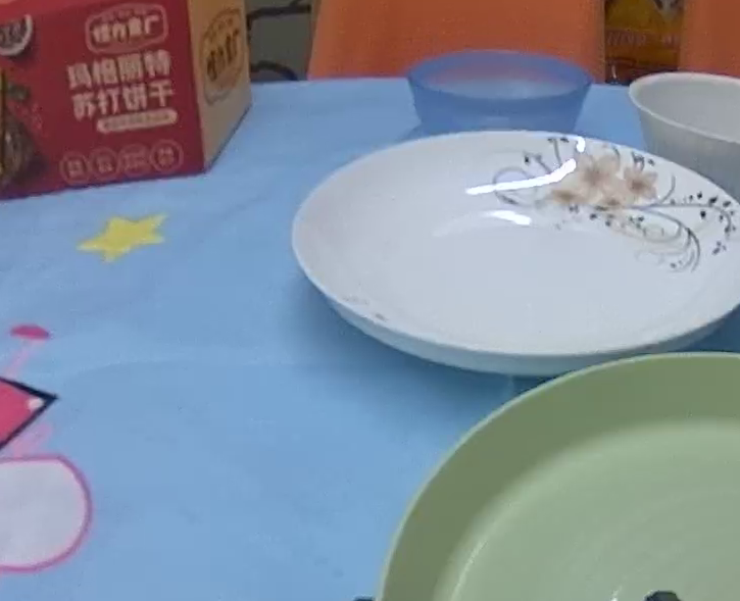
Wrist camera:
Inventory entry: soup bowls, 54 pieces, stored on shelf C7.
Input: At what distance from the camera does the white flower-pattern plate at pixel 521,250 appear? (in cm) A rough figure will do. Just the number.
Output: 31
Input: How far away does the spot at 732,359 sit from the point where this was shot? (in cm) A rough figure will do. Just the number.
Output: 18
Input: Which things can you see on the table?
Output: There is a red box with Chinese writing, a translucent blue bowl, a white plate with a flower design, a green plate and a white cup or bowl on a blue tablecloth.
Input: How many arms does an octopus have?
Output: An octopus has eight arms.
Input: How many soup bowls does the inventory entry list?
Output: The entry lists 54 pieces.
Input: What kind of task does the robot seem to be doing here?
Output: Probably arranging or clearing dishes
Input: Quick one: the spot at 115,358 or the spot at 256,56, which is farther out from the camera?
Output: spot at 256,56
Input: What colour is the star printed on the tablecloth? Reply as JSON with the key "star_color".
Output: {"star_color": "yellow"}
